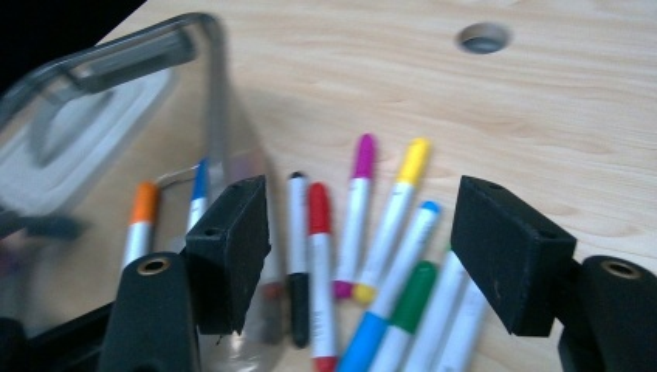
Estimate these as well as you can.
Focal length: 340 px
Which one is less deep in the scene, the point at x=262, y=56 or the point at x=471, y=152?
point at x=471, y=152
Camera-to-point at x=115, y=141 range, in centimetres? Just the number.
38.2
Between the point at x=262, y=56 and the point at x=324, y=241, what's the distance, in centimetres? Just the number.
26.4
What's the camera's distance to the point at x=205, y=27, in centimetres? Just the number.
22.9
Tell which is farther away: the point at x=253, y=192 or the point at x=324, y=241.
point at x=324, y=241
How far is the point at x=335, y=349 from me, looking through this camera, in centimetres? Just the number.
20.9
